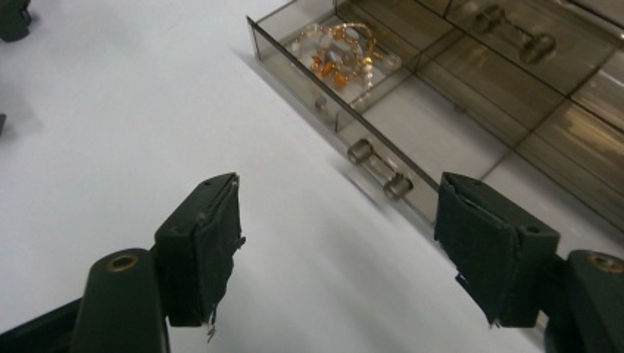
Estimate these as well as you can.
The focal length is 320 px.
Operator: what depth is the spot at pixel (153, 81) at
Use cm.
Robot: Roughly 20.1 cm.
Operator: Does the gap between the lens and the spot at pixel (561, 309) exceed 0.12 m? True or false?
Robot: False.
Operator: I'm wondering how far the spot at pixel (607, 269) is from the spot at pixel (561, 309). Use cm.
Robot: Roughly 1.1 cm.
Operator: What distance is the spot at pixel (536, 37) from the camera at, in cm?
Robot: Roughly 13.7 cm.
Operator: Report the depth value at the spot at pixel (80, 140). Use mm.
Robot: Roughly 182 mm.
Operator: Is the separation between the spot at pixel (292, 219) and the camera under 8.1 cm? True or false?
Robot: False.
